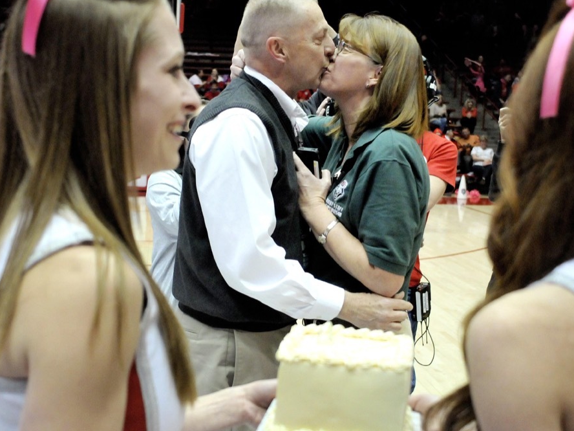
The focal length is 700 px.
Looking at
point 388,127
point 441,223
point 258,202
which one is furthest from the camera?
point 441,223

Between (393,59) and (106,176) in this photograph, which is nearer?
(106,176)

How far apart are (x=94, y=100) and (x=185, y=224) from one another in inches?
44.6

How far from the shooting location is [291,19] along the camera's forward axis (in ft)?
7.28

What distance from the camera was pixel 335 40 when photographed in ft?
8.36

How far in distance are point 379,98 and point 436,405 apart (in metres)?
1.37

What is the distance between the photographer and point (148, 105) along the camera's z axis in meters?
1.07

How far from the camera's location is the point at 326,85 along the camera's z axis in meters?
2.44

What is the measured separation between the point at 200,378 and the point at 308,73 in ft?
3.34

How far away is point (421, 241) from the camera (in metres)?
2.47

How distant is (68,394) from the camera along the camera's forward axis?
90 centimetres

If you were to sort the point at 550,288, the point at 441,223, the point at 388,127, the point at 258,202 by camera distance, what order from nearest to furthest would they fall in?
the point at 550,288
the point at 258,202
the point at 388,127
the point at 441,223

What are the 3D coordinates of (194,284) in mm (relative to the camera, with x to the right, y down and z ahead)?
(-280, 208, 2119)

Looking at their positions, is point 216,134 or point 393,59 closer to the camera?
point 216,134

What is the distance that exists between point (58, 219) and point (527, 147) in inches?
26.8

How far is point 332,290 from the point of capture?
208 cm

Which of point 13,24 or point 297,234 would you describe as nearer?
point 13,24

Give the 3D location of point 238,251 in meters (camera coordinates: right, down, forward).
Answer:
(-0.13, 0.10, 1.93)

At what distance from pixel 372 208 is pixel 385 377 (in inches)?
34.4

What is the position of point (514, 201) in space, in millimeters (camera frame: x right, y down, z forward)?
(342, -21, 1037)

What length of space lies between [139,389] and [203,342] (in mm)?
1107

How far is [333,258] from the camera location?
2236 millimetres

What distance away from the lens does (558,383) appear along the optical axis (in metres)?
0.89
